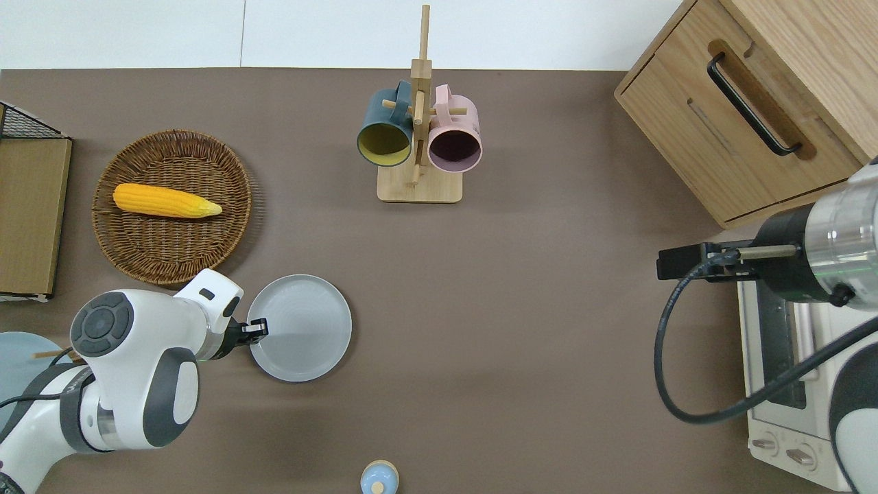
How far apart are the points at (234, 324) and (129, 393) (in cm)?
21.5
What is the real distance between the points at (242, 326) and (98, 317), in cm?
24.5
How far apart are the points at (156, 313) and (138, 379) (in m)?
0.071
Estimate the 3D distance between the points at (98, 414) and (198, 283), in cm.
19.8
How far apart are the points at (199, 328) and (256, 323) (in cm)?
15.8
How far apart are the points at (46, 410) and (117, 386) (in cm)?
8.8
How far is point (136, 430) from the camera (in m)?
0.501
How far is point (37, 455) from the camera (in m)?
0.497
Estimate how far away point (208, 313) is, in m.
0.630
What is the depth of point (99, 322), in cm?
49.4
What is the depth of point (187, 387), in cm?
54.9
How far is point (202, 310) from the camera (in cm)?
62.3
